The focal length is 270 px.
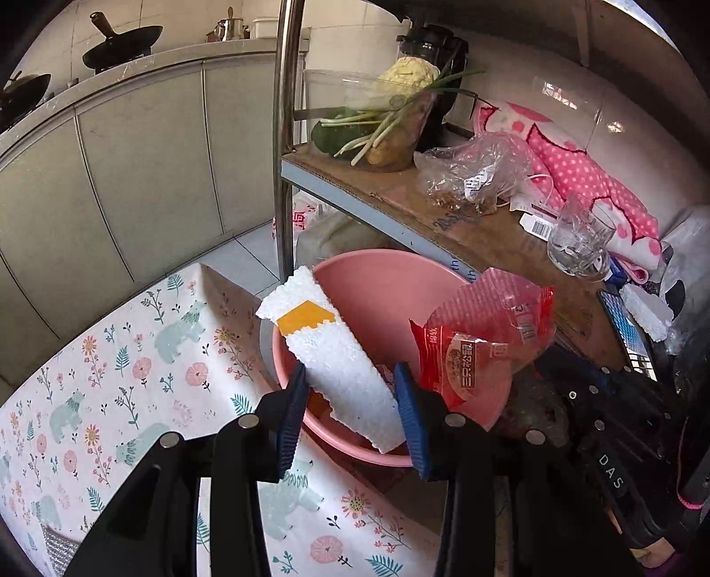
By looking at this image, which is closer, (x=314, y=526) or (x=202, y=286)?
(x=314, y=526)

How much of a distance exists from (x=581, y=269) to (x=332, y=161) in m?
0.390

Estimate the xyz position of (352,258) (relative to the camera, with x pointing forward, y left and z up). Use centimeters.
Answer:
(29.1, 0.1, 4.7)

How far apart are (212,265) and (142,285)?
0.292 meters

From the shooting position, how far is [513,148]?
23.3 cm

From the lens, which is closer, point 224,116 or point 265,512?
point 265,512

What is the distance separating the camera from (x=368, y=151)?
1.182 ft

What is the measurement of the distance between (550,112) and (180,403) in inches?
29.37

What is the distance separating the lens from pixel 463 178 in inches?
10.96

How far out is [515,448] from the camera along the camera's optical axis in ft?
0.216

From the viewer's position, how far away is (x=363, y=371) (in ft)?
0.381

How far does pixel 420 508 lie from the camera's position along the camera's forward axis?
1.359 feet

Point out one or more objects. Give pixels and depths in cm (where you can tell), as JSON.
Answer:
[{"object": "pink basin", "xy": [376, 284], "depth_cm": 32.0}, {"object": "floral cloth", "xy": [111, 354]}, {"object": "white foam slab", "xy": [341, 354], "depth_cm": 11.9}]

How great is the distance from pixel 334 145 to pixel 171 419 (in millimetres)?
401

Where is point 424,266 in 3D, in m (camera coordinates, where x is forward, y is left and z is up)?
(0.305, -0.081, 0.041)

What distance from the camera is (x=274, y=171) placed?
458 millimetres

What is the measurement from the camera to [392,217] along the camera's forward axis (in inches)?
12.95

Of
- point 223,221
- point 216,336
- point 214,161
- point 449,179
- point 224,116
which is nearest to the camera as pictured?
point 216,336
